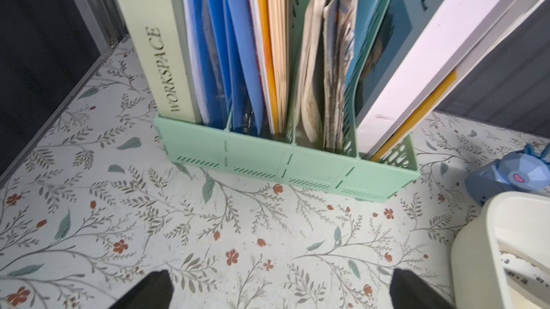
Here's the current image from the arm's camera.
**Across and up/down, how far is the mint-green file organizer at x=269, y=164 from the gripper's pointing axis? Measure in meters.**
You'd move 0.010m to the left and 0.068m down.

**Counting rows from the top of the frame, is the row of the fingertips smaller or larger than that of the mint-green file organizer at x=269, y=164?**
The row number is larger for the fingertips.

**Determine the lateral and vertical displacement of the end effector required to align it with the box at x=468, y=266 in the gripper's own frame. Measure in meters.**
It's 0.228m to the right and 0.156m down in the gripper's frame.

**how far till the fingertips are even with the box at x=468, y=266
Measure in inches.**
5.0in or so.

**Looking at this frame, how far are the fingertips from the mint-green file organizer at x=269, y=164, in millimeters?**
About 214mm.

